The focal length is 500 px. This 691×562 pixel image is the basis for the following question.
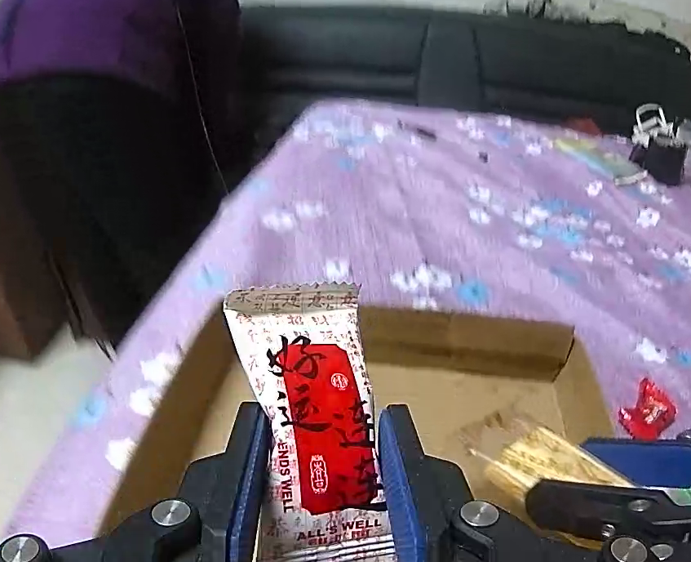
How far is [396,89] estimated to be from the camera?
1.414m

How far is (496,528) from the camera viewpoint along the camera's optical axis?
0.075 m

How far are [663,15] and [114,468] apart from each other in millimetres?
2003

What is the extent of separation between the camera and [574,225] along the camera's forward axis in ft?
1.436

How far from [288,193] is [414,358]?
22.2 cm

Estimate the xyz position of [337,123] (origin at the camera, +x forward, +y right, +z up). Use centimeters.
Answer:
(62.1, -0.9, 20.1)

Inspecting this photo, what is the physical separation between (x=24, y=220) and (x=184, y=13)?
77.0 centimetres

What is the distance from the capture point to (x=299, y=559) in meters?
0.104

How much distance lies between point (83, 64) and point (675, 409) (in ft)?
2.403

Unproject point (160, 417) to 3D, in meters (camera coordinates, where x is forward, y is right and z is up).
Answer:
(0.205, -0.081, -0.059)

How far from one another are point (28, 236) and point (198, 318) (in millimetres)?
1127

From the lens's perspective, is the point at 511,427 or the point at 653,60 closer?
the point at 511,427

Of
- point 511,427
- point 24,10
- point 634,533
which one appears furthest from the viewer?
point 24,10

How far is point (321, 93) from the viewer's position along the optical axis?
4.723ft

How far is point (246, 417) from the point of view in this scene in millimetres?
106

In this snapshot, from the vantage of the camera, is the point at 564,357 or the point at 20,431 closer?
the point at 564,357

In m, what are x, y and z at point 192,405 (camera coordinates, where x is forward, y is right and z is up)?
(0.233, -0.075, -0.061)

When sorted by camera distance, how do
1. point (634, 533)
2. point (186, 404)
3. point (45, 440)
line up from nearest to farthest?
point (634, 533) → point (186, 404) → point (45, 440)

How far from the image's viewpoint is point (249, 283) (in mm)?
335

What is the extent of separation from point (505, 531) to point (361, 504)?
0.043 m

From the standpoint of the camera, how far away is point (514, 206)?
1.516ft

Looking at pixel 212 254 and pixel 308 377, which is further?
pixel 212 254

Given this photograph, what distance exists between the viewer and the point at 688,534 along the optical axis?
0.309 feet
